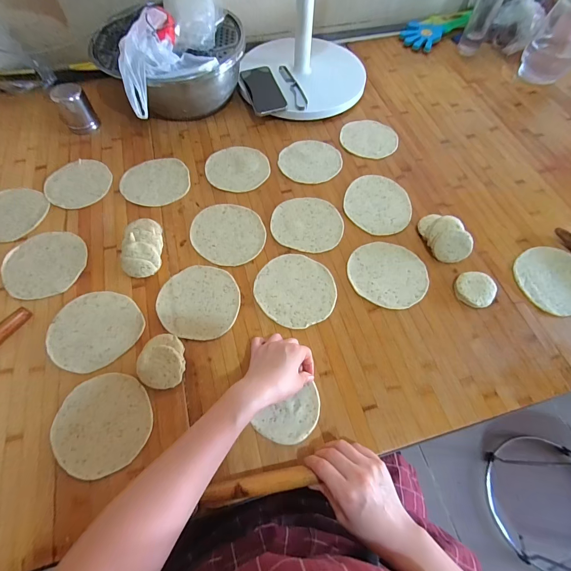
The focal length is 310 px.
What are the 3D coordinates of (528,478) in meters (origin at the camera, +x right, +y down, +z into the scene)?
(0.728, 0.579, 0.941)

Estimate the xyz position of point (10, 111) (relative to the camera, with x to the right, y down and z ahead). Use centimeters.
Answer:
(-65.0, -41.3, 74.3)

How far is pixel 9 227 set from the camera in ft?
1.922

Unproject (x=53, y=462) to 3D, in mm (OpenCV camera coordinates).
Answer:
(-307, 234, 415)

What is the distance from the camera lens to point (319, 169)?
664 millimetres

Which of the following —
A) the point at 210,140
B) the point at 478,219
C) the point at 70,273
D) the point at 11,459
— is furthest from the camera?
the point at 210,140

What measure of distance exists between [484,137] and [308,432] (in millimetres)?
755

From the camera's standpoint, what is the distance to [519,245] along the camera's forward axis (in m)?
0.588

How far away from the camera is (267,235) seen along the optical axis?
58.4 cm

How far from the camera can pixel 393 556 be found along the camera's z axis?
1.058 ft

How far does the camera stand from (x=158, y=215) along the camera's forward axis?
61.2 centimetres

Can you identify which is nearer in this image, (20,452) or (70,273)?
(20,452)

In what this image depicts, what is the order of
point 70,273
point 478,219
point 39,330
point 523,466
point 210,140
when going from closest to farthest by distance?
point 39,330
point 70,273
point 478,219
point 210,140
point 523,466

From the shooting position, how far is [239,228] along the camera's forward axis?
1.949 feet

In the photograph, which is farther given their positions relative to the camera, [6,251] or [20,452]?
[6,251]

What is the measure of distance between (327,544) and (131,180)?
0.701 metres

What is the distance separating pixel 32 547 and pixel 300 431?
1.141ft

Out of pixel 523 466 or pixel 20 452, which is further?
pixel 523 466

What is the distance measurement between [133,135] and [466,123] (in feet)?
2.569

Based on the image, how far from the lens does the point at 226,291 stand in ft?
1.745

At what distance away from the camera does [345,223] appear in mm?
598

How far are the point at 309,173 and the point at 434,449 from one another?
0.936 m

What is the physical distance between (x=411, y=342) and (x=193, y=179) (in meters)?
0.523
